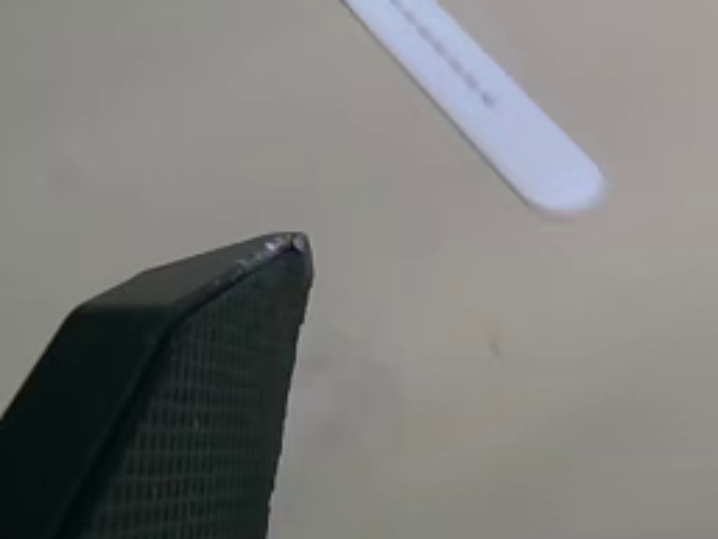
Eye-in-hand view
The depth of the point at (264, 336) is 3.7 in.
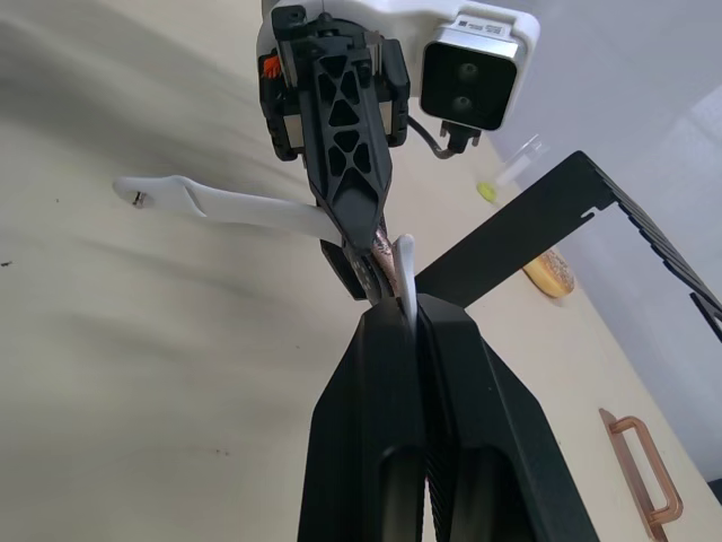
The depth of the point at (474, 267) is 12.4 in.
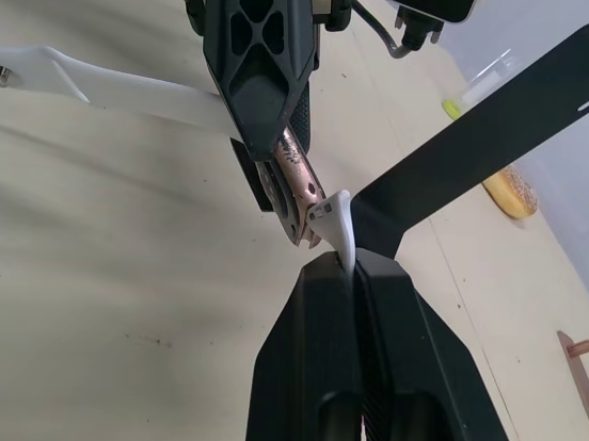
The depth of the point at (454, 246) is 15.5 in.
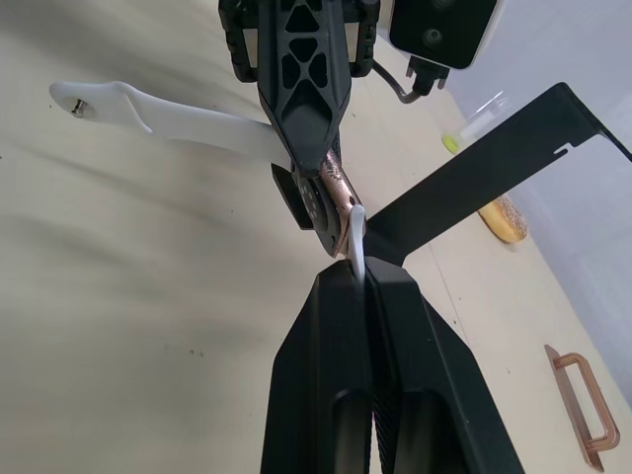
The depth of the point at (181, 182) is 8.8 in.
